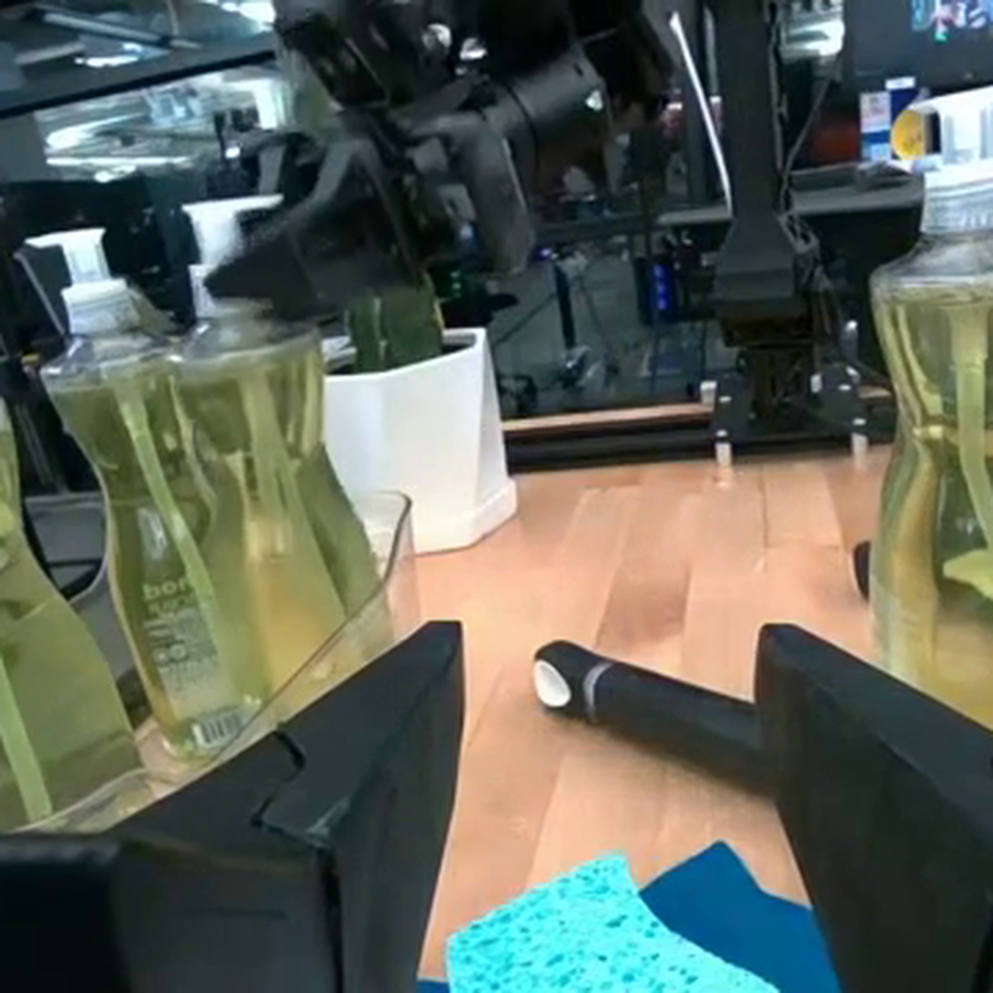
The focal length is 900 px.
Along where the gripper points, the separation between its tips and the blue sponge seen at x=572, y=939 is 10.8 centimeters.
